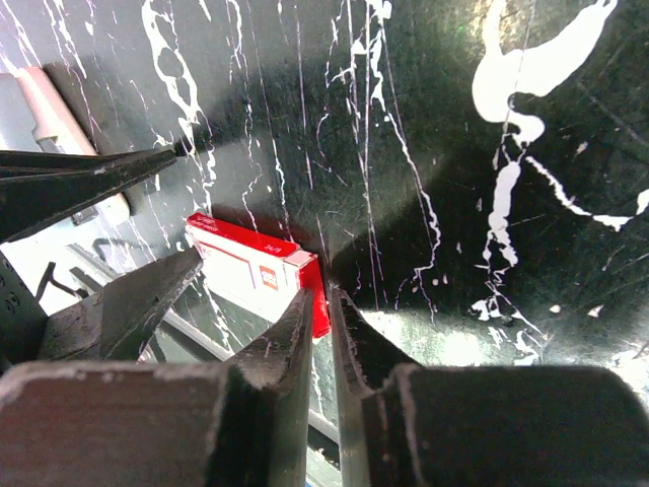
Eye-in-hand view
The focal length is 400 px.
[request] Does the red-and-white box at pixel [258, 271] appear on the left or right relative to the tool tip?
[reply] Left
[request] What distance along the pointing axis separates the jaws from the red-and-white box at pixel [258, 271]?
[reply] Roughly 0.015 m
